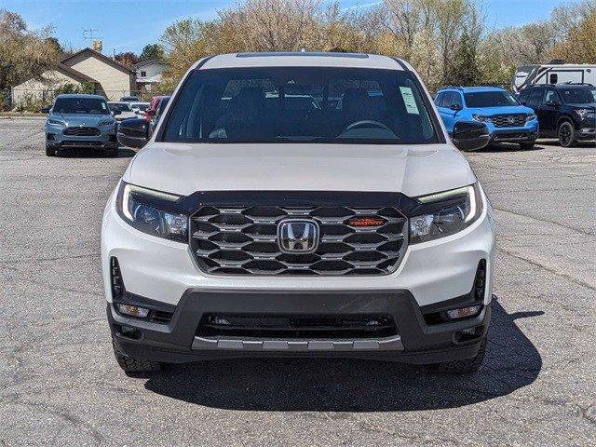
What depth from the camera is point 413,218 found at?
4.02 m

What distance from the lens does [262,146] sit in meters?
4.89

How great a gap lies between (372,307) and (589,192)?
11.2 m

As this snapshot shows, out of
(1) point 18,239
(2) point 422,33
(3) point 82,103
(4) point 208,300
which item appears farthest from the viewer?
(2) point 422,33

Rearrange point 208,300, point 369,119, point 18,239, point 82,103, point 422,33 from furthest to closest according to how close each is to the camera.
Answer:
point 422,33 → point 82,103 → point 18,239 → point 369,119 → point 208,300

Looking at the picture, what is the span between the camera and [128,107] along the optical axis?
164 ft

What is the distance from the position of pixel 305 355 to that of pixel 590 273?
4393 mm

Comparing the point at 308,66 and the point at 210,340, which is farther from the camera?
the point at 308,66

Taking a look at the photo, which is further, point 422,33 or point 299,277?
point 422,33

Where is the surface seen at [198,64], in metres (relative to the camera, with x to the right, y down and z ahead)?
(-0.66, -1.06, 5.92)

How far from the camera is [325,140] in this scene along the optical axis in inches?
203

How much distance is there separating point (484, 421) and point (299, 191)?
4.55ft

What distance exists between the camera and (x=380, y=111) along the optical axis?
5441 mm

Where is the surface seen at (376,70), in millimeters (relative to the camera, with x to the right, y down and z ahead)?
(514, -1001, 5781)

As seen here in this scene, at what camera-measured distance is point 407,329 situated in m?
3.97

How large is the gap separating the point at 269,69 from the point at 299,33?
49.5 m

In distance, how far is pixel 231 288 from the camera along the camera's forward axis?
12.9ft

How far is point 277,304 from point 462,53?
49691 millimetres

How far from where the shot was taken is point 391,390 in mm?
4598

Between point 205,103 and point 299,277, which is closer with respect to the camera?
point 299,277

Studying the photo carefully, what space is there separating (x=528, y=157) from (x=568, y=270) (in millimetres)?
14742

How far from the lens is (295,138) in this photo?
17.0ft

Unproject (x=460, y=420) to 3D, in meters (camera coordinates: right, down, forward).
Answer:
(0.76, 0.93, 4.16)
